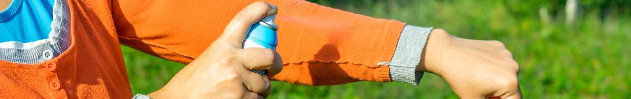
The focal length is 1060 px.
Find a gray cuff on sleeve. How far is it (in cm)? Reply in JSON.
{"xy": [408, 54], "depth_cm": 125.6}
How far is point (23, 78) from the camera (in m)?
1.165
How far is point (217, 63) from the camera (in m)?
1.186
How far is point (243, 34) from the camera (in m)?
1.182
